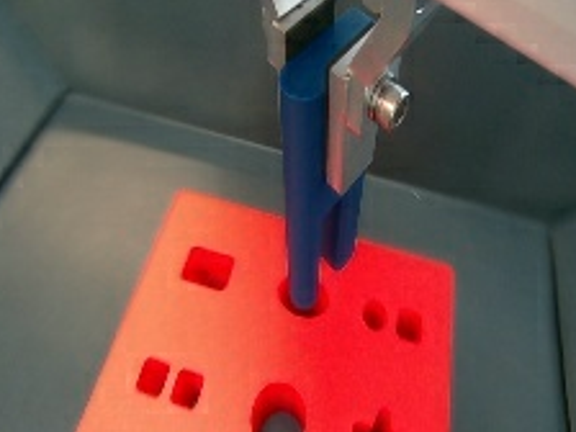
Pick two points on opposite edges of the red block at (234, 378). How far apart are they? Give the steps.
Physical size ≈ 23.2 cm
Edges: (101, 375), (448, 384)
Apparent size = sqrt((448 - 101)^2 + (384 - 375)^2) = 347 px
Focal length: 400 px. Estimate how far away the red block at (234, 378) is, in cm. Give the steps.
Distance = focal length * physical size / apparent size = 400 * 23.2 / 347 = 26.7 cm
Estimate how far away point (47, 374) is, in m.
0.31
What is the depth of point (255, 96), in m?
0.40
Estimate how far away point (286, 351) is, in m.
0.28
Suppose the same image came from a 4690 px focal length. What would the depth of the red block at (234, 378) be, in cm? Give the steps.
Distance = focal length * physical size / apparent size = 4690 * 23.2 / 347 = 313.6 cm
